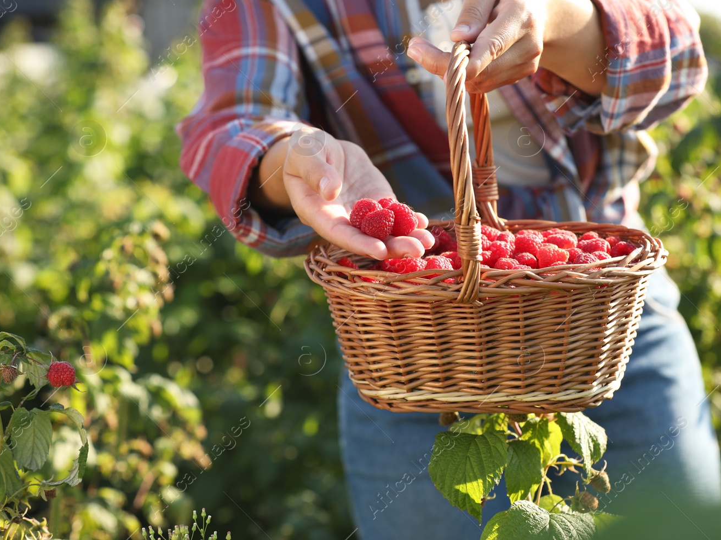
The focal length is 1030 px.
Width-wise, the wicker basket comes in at 0.29 m.
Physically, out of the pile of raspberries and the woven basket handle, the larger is the pile of raspberries.
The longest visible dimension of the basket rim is 0.27 m.
